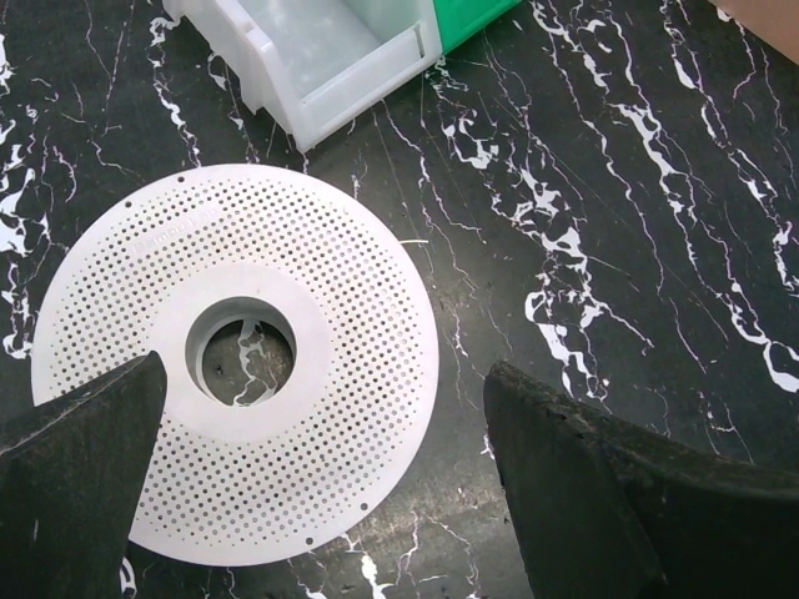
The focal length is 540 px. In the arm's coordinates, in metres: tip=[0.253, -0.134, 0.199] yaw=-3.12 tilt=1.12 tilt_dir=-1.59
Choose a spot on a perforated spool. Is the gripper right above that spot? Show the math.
Perforated spool: pixel (358, 275)
Spot straight below the gripper: (298, 398)
Error right in the image: about 0.030 m
Error up in the image: about 0.064 m
Image right, in the arm's axes = (cos(yaw), sin(yaw)) = (cos(-3.12), sin(-3.12)) = (-1.000, -0.022)
Image up, in the arm's axes = (-sin(yaw), cos(yaw)) = (0.022, -1.000)
Move = error right * image right + error up * image up = 0.030 * (-1.000, -0.022) + 0.064 * (0.022, -1.000) = (-0.029, -0.065) m
Goal = tip + move = (0.253, -0.134) + (-0.029, -0.065) = (0.224, -0.199) m
Distance to move = sqrt((-0.029)^2 + (-0.065)^2) = 0.071 m
Lined up (within 0.02 m)? 0.071 >= 0.02, so no
